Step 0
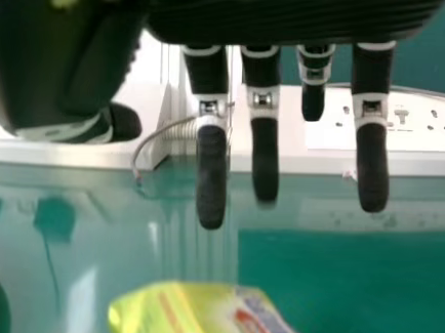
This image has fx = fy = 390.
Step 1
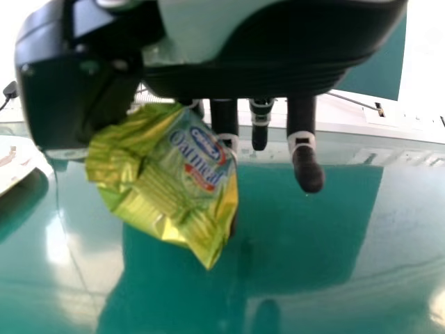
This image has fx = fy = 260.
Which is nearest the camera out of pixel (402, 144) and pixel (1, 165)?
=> pixel (1, 165)
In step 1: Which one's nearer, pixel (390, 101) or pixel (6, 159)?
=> pixel (6, 159)
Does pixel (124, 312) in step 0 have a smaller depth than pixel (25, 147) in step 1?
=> yep
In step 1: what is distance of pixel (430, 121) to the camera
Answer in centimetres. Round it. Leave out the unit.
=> 68
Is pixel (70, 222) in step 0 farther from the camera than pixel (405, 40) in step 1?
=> nope
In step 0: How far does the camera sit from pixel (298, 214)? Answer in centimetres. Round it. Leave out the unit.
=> 32
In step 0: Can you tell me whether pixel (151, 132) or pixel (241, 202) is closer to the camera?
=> pixel (241, 202)
